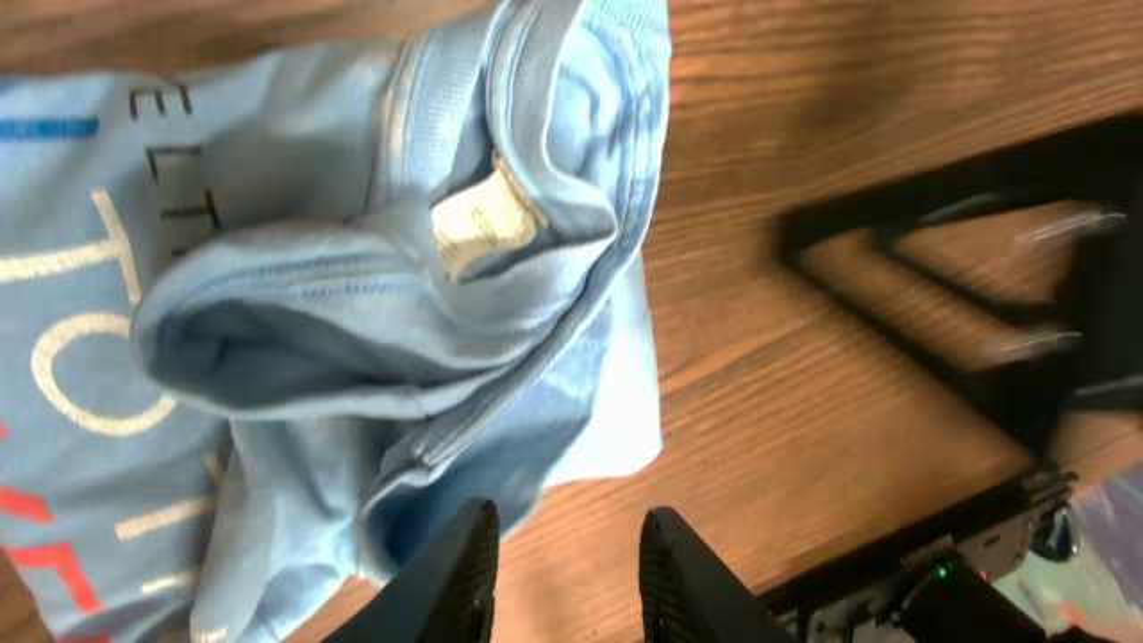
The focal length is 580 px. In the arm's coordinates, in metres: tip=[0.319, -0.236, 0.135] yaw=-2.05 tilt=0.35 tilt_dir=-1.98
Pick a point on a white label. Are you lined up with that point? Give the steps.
White label: at (486, 220)
Where the gripper would land: (463, 310)
Gap right in the image ≈ 0.012 m
Gap up in the image ≈ 0.023 m
Image right, in the arm's axes = (cos(yaw), sin(yaw)) = (cos(-2.05), sin(-2.05)) = (-0.461, -0.887)
Image up, in the arm's axes = (-sin(yaw), cos(yaw)) = (0.887, -0.461)
Move = gap right × image right + gap up × image up = 0.012 × (-0.461, -0.887) + 0.023 × (0.887, -0.461) = (0.015, -0.021) m
Goal = tip + move = (0.319, -0.236) + (0.015, -0.021) = (0.334, -0.257) m
Distance to move = √(0.015² + (-0.021)²) = 0.026 m
Lined up (within 0.02 m)? 0.026 ≥ 0.02, so no
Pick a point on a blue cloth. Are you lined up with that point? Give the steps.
Blue cloth: at (288, 381)
Where the gripper would land: (463, 310)
Gap right in the image ≈ -0.051 m
Gap up in the image ≈ -0.013 m
Image right, in the arm's axes = (cos(yaw), sin(yaw)) = (cos(-2.05), sin(-2.05)) = (-0.461, -0.887)
Image up, in the arm's axes = (-sin(yaw), cos(yaw)) = (0.887, -0.461)
Move = gap right × image right + gap up × image up = -0.051 × (-0.461, -0.887) + (-0.013) × (0.887, -0.461) = (0.012, 0.051) m
Goal = tip + move = (0.319, -0.236) + (0.012, 0.051) = (0.331, -0.185) m
Distance to move = √(0.012² + 0.051²) = 0.052 m
Lined up (within 0.02 m)? 0.052 ≥ 0.02, so no
